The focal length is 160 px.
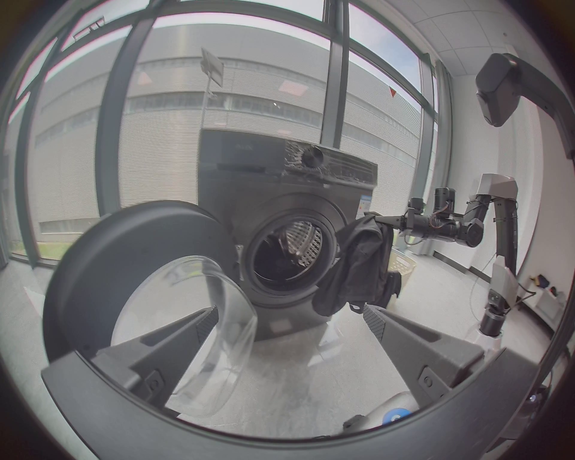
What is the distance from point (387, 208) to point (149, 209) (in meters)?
1.93

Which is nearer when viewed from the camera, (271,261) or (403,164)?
(271,261)

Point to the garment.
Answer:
[360,263]

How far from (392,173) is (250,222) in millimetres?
1670

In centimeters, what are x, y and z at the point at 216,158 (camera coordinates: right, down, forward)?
(-16.4, -16.3, 32.2)

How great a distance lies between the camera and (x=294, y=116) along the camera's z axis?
3.015ft

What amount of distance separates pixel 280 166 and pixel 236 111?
762 millimetres

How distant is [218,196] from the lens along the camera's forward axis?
1.188 ft

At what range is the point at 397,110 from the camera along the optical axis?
1.15 metres

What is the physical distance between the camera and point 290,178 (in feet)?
1.33

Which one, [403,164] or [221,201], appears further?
[403,164]

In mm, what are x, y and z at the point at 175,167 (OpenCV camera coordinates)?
(-677, -378, 785)

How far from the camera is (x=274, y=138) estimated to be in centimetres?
36.1

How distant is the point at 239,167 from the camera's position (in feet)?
1.16

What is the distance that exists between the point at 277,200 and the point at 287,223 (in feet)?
0.26

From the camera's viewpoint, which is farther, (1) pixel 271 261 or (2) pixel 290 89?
(2) pixel 290 89

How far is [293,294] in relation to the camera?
0.59m

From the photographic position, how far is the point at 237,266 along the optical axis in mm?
402
